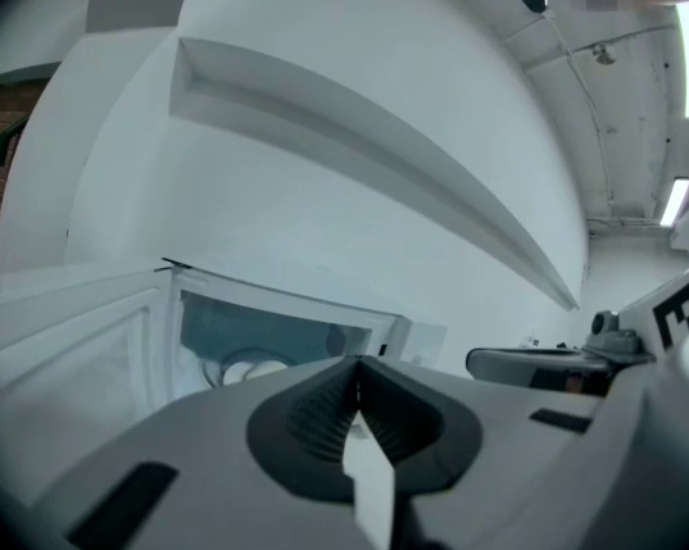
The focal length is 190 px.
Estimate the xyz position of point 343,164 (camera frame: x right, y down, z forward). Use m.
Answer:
(-0.008, -0.336, 0.537)

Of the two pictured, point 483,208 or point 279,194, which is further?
point 483,208

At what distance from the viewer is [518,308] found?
1.069m

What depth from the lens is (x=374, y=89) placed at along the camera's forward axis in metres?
0.368

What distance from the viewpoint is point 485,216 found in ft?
2.531

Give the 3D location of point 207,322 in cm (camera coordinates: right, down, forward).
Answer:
(-32.2, 11.4, 40.6)

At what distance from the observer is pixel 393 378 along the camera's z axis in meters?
0.077

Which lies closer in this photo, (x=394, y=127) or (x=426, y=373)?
(x=426, y=373)

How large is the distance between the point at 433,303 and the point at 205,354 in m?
0.753

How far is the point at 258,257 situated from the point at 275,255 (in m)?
0.045

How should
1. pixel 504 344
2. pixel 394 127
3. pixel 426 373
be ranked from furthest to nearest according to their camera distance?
1. pixel 504 344
2. pixel 394 127
3. pixel 426 373

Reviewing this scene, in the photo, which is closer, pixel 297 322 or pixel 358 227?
pixel 297 322

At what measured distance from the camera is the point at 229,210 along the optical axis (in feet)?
1.500

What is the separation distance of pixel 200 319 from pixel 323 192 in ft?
1.488

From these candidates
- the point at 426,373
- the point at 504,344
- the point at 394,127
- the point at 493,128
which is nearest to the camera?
the point at 426,373

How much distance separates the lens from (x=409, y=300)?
69.2 centimetres

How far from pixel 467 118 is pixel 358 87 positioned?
1.446 ft

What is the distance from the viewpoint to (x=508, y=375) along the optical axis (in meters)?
0.106

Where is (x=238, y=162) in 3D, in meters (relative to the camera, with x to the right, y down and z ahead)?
(-0.293, -0.297, 0.442)

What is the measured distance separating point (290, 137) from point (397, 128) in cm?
30.8

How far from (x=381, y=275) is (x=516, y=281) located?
1069 mm

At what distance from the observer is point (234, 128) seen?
1.374 ft

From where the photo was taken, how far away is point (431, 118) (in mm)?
436
